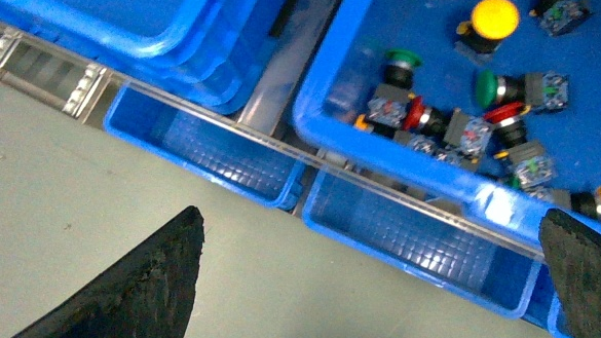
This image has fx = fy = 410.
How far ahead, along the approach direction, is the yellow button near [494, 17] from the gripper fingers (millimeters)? 272 mm
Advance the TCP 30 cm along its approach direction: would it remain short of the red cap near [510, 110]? nope
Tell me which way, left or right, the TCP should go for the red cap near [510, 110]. right
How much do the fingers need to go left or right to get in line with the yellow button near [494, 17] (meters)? right by 0.134 m
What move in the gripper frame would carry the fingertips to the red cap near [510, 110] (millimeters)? right by 153 mm, down by 98 mm and forward by 246 mm
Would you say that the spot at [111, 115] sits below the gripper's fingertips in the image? nope
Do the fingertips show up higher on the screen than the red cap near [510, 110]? nope
